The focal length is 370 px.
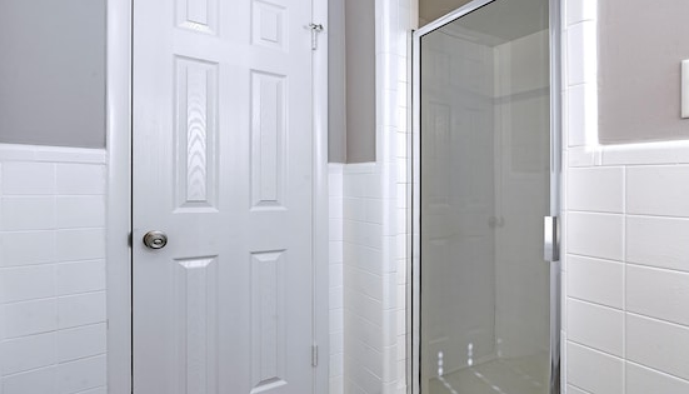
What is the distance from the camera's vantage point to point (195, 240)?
1.34 m

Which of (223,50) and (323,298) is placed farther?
(323,298)

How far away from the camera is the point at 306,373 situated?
158cm

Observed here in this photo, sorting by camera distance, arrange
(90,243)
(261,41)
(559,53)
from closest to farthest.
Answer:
(559,53) < (90,243) < (261,41)

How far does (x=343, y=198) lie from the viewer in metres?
1.66

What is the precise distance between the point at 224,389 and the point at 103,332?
48 cm

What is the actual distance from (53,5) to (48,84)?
0.24m

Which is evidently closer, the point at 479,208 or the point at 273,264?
the point at 479,208

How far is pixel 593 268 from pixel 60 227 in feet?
4.76

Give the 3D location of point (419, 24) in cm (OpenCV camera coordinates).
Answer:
(36, -83, 171)

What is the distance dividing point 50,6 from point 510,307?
169cm

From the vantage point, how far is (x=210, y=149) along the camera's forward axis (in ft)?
4.46

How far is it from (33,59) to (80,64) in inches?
4.4

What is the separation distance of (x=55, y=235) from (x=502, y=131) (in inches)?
55.8

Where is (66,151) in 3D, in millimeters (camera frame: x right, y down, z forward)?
(-834, -138, 1132)

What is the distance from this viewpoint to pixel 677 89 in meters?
0.68

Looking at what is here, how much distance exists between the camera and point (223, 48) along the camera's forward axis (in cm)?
137

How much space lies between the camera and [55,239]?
1126mm

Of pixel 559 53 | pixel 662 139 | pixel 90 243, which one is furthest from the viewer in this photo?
pixel 90 243

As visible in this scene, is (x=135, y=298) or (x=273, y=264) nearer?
(x=135, y=298)

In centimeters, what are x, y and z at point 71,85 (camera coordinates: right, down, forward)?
(-83, -34, 114)

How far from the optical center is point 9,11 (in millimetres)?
1058

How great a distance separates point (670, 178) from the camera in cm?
69
